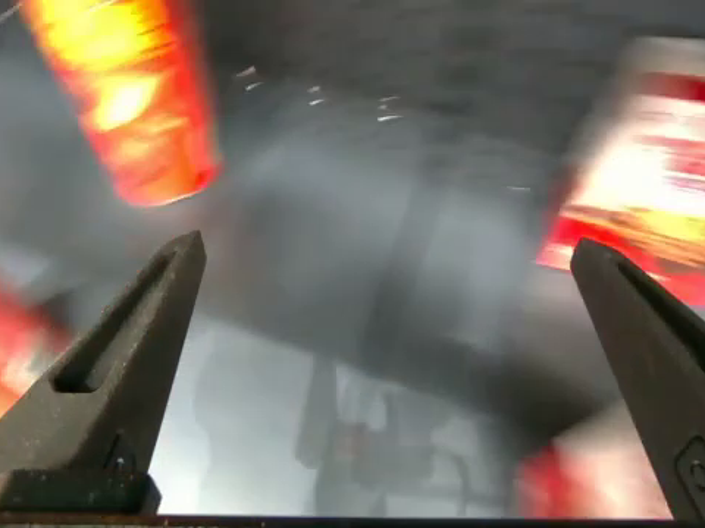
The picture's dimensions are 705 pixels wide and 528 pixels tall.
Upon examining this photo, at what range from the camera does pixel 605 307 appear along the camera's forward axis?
0.107 metres

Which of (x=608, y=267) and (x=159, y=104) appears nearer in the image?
(x=608, y=267)

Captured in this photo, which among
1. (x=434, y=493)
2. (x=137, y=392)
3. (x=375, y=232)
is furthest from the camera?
(x=375, y=232)

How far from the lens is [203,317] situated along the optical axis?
1.014ft

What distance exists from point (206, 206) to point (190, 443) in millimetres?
176

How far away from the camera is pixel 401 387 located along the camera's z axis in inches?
11.26

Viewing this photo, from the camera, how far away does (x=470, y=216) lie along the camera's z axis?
355 mm

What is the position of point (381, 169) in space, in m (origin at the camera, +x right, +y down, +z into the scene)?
(0.022, -0.073, 0.370)

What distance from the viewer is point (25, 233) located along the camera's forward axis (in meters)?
0.331

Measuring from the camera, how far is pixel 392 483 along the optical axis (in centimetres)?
25.4

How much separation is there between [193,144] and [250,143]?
5.9 cm

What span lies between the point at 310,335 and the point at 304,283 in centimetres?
3.9

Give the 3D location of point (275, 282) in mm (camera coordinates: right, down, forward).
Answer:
(-52, 13, 327)

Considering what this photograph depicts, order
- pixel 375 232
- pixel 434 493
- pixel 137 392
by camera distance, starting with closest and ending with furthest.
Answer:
pixel 137 392
pixel 434 493
pixel 375 232

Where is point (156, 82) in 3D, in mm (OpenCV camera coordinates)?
(-120, -112, 294)

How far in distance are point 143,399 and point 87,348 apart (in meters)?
0.013

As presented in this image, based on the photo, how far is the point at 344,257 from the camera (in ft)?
1.120

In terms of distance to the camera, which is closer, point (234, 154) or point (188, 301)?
point (188, 301)

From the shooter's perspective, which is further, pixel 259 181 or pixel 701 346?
pixel 259 181

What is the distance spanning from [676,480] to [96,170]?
40.2 centimetres

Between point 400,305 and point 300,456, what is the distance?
114 mm

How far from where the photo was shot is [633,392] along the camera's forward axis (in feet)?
0.316

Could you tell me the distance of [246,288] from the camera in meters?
0.324
